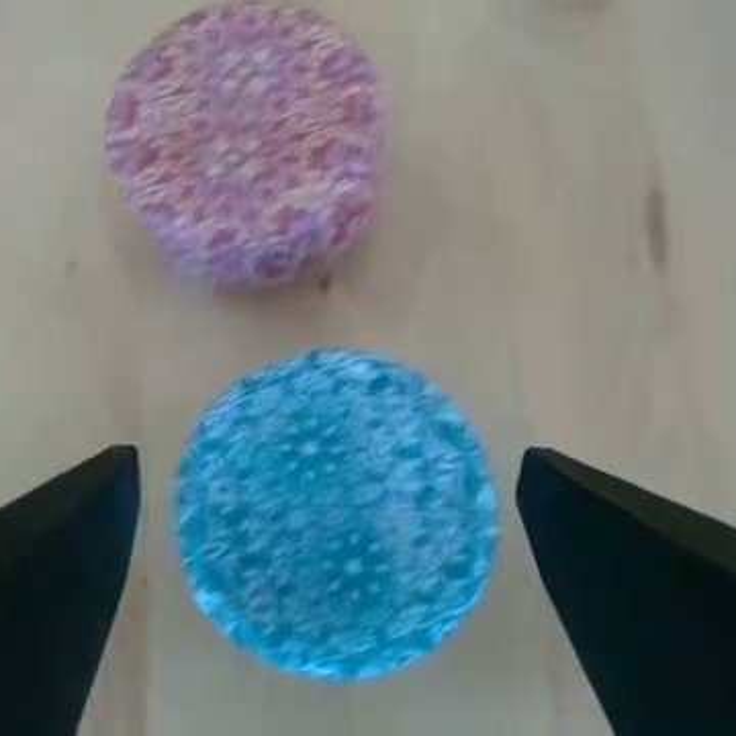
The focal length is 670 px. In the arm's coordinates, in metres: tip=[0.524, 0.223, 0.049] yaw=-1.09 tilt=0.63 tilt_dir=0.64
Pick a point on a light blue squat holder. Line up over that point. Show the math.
Light blue squat holder: pixel (338, 514)
Spot straight below the gripper: (339, 480)
Gap right in the image: about -0.001 m
Gap up in the image: about -0.005 m
Image right, in the arm's axes = (cos(yaw), sin(yaw)) = (cos(-1.09), sin(-1.09)) = (0.462, -0.887)
Image up, in the arm's axes = (-sin(yaw), cos(yaw)) = (0.887, 0.462)
Move = gap right * image right + gap up * image up = -0.001 * (0.462, -0.887) + (-0.005) * (0.887, 0.462) = (-0.005, -0.001) m
New position = tip + move = (0.524, 0.223) + (-0.005, -0.001) = (0.519, 0.222) m
Distance to move = sqrt((-0.005)^2 + (-0.001)^2) = 0.005 m
Lined up before moving (within 0.02 m)? 0.005 < 0.02, so yes
